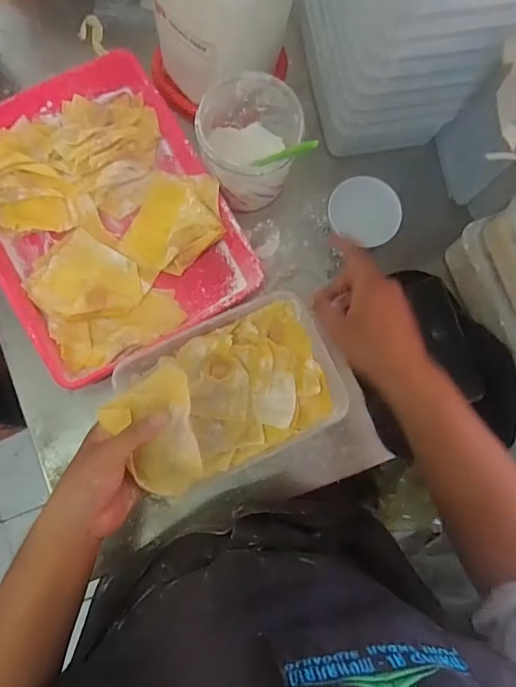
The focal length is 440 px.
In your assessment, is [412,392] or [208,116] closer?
[412,392]

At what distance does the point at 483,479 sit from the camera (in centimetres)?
38.0

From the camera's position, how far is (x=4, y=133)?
565 mm

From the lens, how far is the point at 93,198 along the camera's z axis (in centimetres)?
57.2

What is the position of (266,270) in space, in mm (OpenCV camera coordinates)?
(9, -94, 591)

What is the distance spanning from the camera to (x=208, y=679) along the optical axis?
0.231 metres

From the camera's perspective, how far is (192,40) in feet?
1.700

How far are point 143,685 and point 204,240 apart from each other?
0.456 metres

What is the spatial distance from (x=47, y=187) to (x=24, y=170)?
0.031 m

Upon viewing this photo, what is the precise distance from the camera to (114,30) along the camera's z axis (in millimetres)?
648

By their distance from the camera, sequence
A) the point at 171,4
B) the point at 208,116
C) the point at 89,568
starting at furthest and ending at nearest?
the point at 208,116, the point at 171,4, the point at 89,568

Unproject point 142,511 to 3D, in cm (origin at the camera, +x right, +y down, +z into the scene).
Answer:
(-14.4, 20.9, 53.0)

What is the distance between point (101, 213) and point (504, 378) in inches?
21.59

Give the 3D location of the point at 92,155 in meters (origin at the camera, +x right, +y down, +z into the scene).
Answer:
(-0.206, -0.230, 0.548)

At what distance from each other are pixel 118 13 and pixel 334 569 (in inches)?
29.57

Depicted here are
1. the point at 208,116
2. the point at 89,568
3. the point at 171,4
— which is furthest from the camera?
the point at 208,116

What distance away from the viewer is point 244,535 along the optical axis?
1.297 ft

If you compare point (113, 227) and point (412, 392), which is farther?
point (113, 227)

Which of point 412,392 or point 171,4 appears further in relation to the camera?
point 171,4

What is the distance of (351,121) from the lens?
1.899 feet

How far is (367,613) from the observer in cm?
26.6

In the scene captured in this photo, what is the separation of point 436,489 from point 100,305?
416 millimetres

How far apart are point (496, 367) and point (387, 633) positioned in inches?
16.17
